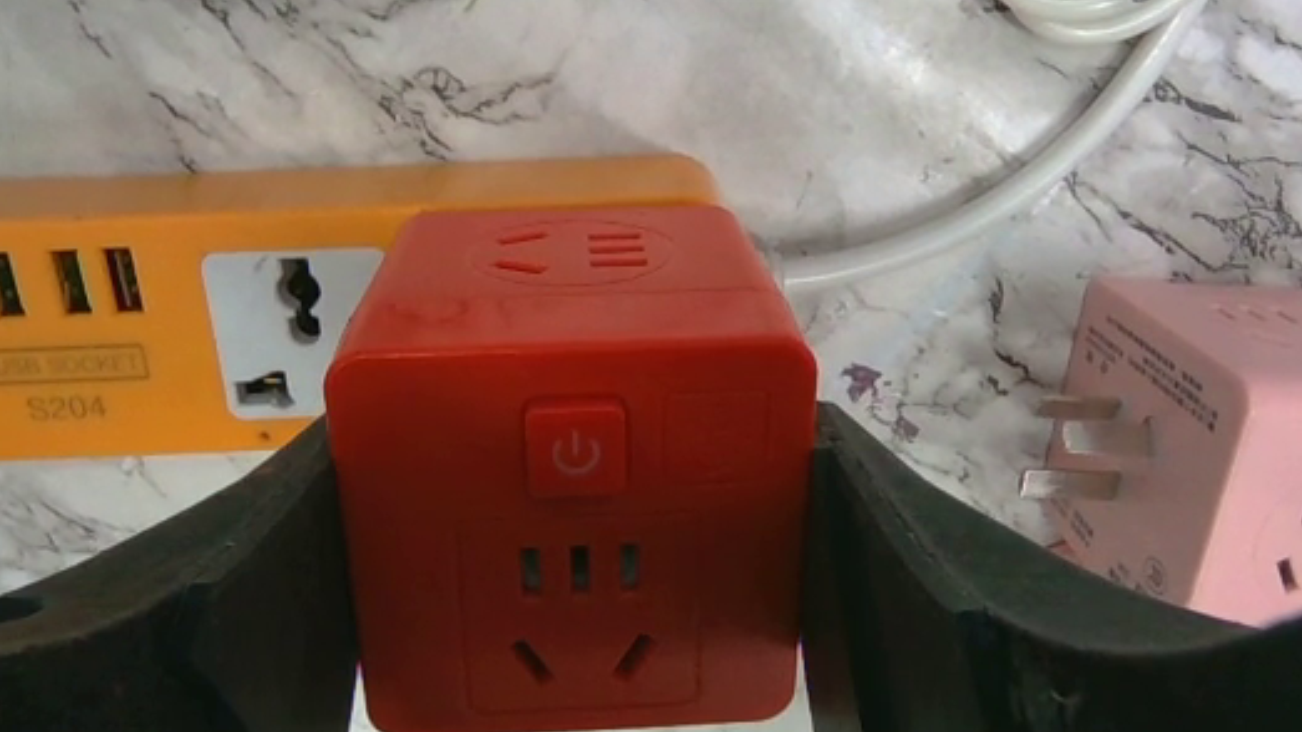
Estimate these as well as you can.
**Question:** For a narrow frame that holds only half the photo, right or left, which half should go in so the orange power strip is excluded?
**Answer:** right

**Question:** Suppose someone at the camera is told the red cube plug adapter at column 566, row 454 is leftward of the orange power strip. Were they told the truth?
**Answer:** no

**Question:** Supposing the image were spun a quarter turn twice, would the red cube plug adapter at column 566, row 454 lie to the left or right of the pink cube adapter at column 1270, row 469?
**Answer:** right

